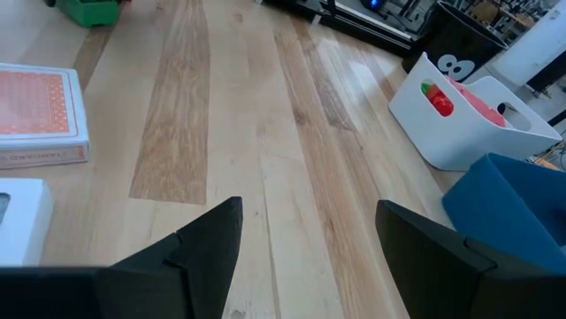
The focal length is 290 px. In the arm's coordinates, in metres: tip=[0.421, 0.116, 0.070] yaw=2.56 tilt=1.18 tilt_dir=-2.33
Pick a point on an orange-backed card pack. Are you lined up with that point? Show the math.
Orange-backed card pack: pixel (44, 132)
Going straight down, the gripper lands at: (244, 290)
Gap right in the image ≈ -0.127 m
Gap up in the image ≈ 0.058 m
Image right, in the arm's axes = (cos(yaw), sin(yaw)) = (cos(2.56), sin(2.56)) = (-0.836, 0.549)
Image up, in the arm's axes = (-sin(yaw), cos(yaw)) = (-0.549, -0.836)
Move = gap right × image right + gap up × image up = -0.127 × (-0.836, 0.549) + 0.058 × (-0.549, -0.836) = (0.074, -0.118) m
Target = tip + move = (0.421, 0.116) + (0.074, -0.118) = (0.495, -0.002) m
Distance to move = √(0.074² + (-0.118)²) = 0.139 m
Lined up (within 0.02 m)? 0.139 ≥ 0.02, so no
